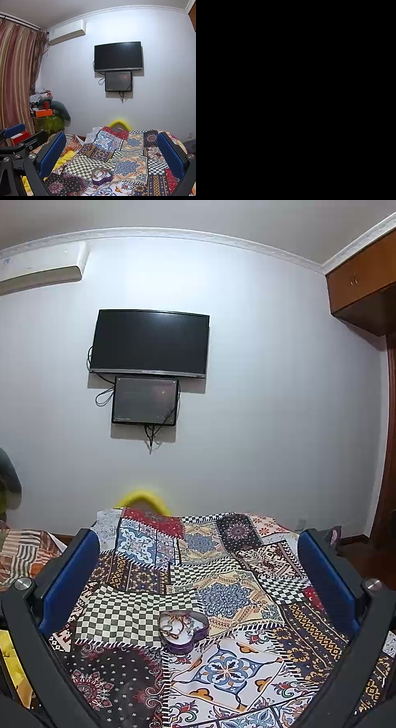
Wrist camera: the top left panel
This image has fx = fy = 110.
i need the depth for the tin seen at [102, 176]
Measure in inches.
I'd say 16.2 in.
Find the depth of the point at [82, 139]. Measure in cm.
The depth is 118.1 cm.
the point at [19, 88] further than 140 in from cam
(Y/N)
N
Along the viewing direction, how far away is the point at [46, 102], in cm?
It's roughly 160.2 cm from the lens.
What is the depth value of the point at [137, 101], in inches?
The camera is 59.8 in from the point at [137, 101].
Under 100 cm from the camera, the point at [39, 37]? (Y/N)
N
